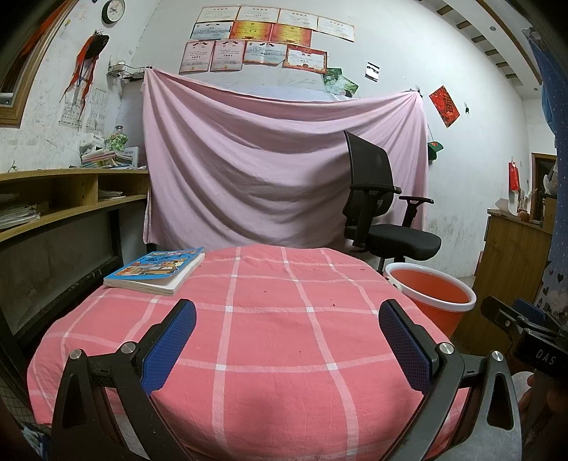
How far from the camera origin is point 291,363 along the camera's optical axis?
18.7 cm

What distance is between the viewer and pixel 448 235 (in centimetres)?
153.5

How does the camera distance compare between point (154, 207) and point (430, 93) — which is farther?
point (430, 93)

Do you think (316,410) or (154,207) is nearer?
(316,410)

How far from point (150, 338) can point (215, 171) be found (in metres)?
1.133

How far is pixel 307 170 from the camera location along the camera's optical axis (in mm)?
1177

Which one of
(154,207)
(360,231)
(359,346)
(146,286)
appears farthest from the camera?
(154,207)

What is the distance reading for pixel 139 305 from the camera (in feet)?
0.774

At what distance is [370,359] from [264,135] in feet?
3.818

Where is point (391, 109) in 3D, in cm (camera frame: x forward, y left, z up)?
(117.5, -73.1, 89.2)

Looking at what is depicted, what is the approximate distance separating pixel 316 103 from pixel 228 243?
0.953 meters

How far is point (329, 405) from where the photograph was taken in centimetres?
13.7

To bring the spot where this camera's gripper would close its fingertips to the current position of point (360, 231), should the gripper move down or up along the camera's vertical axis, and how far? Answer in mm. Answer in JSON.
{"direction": "up", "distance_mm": 66}

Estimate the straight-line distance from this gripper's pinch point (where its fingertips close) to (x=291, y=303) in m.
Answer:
0.171

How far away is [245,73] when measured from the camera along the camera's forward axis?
102.1 cm

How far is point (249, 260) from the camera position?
450mm

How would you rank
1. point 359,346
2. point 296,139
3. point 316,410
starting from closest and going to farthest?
point 316,410 < point 359,346 < point 296,139

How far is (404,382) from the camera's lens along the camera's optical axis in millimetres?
151

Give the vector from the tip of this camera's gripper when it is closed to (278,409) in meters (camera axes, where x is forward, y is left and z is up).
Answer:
(0.002, 0.005, -0.099)

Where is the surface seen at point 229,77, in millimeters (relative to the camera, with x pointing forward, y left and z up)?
(1013, 335, 973)

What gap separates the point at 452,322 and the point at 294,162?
1.066m

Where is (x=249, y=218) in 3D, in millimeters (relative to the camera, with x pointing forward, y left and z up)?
(1174, 195, 110)

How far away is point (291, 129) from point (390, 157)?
2.195 ft

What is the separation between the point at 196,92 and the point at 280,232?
38.15 inches

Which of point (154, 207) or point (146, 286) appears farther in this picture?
point (154, 207)

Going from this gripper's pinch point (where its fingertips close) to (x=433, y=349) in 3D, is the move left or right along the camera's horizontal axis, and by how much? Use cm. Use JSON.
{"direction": "right", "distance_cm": 5.6}

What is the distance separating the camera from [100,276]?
35.69 inches
